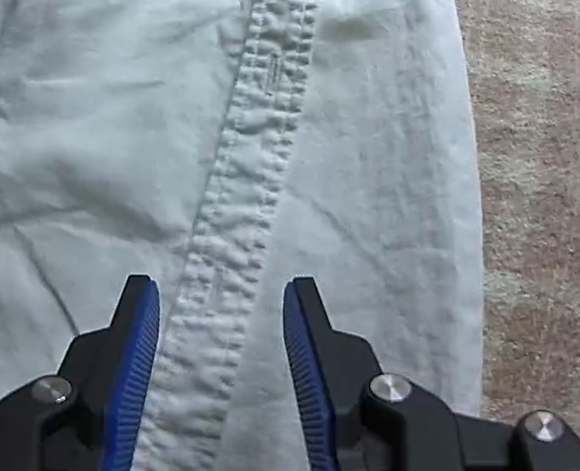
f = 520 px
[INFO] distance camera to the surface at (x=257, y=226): 15.3 centimeters
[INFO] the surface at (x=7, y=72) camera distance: 15.8 centimeters
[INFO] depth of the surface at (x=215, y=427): 13.8 centimeters
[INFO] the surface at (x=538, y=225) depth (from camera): 15.3 centimeters
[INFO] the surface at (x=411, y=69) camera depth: 15.9 centimeters
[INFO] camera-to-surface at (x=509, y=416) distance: 13.9 centimeters
